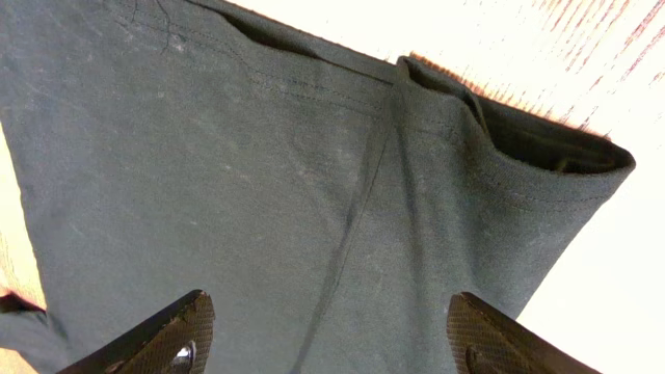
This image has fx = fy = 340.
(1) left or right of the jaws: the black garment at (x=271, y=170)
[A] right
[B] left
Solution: B
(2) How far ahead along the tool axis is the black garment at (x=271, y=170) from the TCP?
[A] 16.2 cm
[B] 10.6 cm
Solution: B
